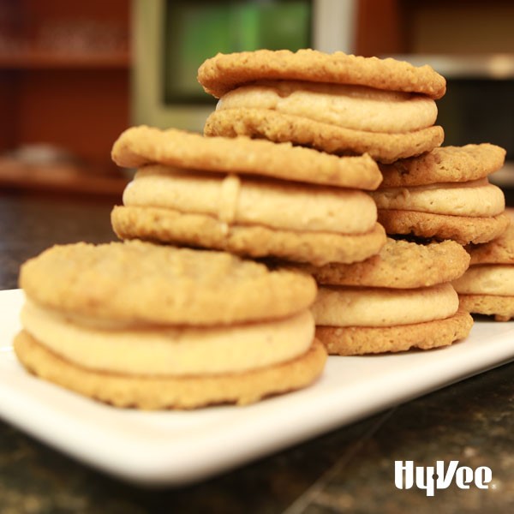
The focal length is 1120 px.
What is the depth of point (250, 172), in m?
0.288
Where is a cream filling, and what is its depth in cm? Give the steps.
Pixel: (170, 345)
Edges: (24, 327), (307, 348)
Span in pixels = sqrt((307 - 24)^2 + (348 - 327)^2) = 284 px
Real span: about 6.8 cm
Depth = focal length * real span / span in pixels = 1120 * 6.8 / 284 = 26.8 cm
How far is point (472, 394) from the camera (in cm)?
31.3
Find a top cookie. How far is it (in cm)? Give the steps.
Pixel: (161, 284)
Edges: (20, 274), (315, 295)
Span in pixels = sqrt((315 - 20)^2 + (295 - 274)^2) = 296 px
Real span: about 7.1 cm
Depth = focal length * real span / span in pixels = 1120 * 7.1 / 296 = 26.9 cm
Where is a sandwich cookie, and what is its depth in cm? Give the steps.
Pixel: (166, 325)
Edges: (22, 313), (323, 349)
Span in pixels = sqrt((323 - 22)^2 + (349 - 313)^2) = 303 px
Real span: about 7.3 cm
Depth = focal length * real span / span in pixels = 1120 * 7.3 / 303 = 27.0 cm
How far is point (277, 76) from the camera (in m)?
0.324
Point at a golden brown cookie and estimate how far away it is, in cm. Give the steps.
Pixel: (171, 385)
Edges: (20, 360), (310, 383)
Span in pixels = sqrt((310 - 20)^2 + (383 - 360)^2) = 291 px
Real span: about 7.0 cm
Depth = focal length * real span / span in pixels = 1120 * 7.0 / 291 = 26.9 cm
